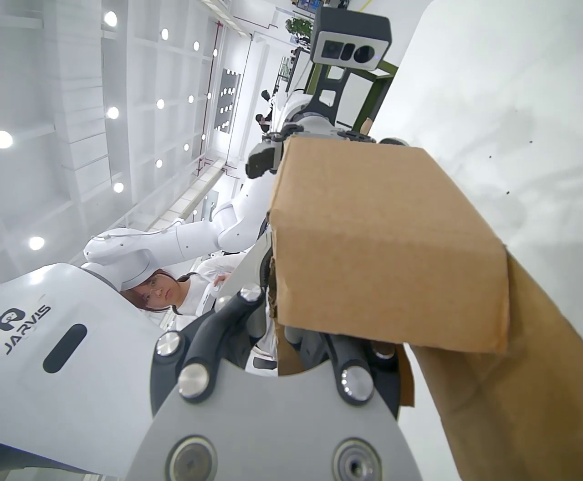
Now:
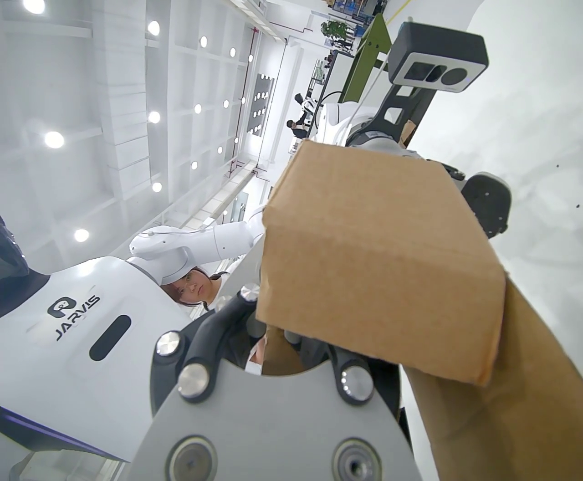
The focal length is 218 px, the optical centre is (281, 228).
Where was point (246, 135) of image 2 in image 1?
[214, 132]
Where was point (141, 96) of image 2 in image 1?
[98, 90]
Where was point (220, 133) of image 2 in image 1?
[185, 130]
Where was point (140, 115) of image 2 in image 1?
[97, 111]
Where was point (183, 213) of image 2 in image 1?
[149, 215]
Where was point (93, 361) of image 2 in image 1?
[47, 374]
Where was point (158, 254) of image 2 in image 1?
[116, 258]
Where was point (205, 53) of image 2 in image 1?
[167, 46]
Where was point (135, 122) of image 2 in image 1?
[91, 118]
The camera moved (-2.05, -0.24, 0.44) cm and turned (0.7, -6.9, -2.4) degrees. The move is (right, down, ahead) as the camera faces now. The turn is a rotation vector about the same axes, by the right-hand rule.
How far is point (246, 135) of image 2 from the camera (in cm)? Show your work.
In image 1: (214, 132)
Lens distortion: small
With the camera's turn undone = (214, 132) rotated by (-0.7, 6.9, 2.4) degrees = (246, 136)
Shift in y = 136 − 135 = 1 px, too small to triangulate
Depth ≈ 683.6 cm
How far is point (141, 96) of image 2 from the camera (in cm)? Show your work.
In image 1: (98, 90)
Lens distortion: too large to triangulate
Depth ≈ 381.7 cm
